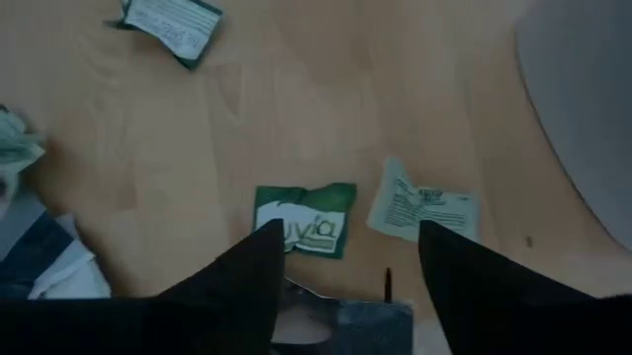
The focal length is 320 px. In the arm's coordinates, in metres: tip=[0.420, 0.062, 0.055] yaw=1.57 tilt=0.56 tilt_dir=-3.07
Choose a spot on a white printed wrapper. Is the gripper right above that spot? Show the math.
White printed wrapper: at (424, 206)
Going straight down, the gripper lands at: (344, 236)
Gap right in the image ≈ 0.039 m
Gap up in the image ≈ 0.015 m
Image right, in the arm's axes = (cos(yaw), sin(yaw)) = (cos(1.57), sin(1.57)) = (0.001, 1.000)
Image up, in the arm's axes = (-sin(yaw), cos(yaw)) = (-1.000, 0.001)
Move = gap right × image right + gap up × image up = 0.039 × (0.001, 1.000) + 0.015 × (-1.000, 0.001) = (-0.015, 0.039) m
New position = tip + move = (0.420, 0.062) + (-0.015, 0.039) = (0.405, 0.101) m
Distance to move = √((-0.015)² + 0.039²) = 0.042 m
Lined up (within 0.02 m)? 0.042 ≥ 0.02, so no
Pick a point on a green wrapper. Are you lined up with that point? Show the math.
Green wrapper: at (302, 232)
Going straight down, the gripper lands at: (344, 236)
Gap right in the image ≈ -0.021 m
Gap up in the image ≈ 0.002 m
Image right, in the arm's axes = (cos(yaw), sin(yaw)) = (cos(1.57), sin(1.57)) = (0.001, 1.000)
Image up, in the arm's axes = (-sin(yaw), cos(yaw)) = (-1.000, 0.001)
Move = gap right × image right + gap up × image up = -0.021 × (0.001, 1.000) + 0.002 × (-1.000, 0.001) = (-0.002, -0.021) m
New position = tip + move = (0.420, 0.062) + (-0.002, -0.021) = (0.418, 0.041) m
Distance to move = √((-0.002)² + (-0.021)²) = 0.021 m
Lined up (within 0.02 m)? 0.021 ≥ 0.02, so no
